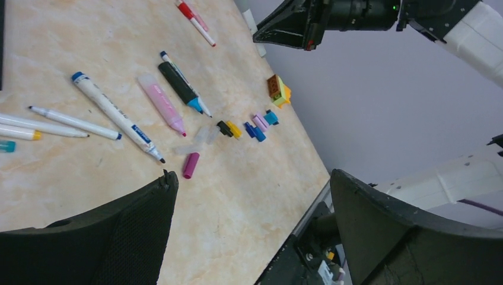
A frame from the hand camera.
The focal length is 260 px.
The white pen located at (53,115) lies at roughly 249 mm from the camera.
The distance from the fingertips to the pink highlighter located at (149,84) is 276 mm.
The white pen located at (53,115) is positioned to the gripper's left.
